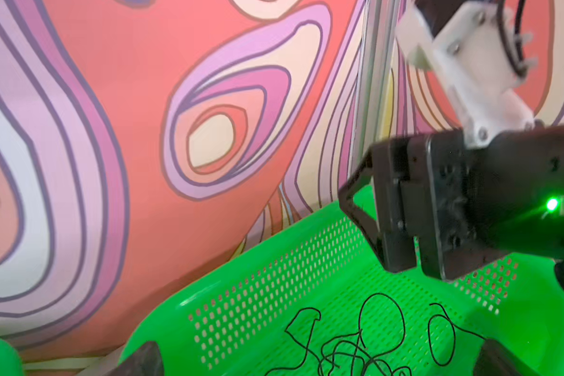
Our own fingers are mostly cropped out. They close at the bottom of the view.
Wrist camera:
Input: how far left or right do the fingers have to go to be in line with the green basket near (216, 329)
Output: Left: 99 mm.
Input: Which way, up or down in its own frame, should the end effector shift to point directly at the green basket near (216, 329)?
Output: Down.
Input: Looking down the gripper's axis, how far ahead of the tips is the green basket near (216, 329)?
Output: Approximately 153 mm.
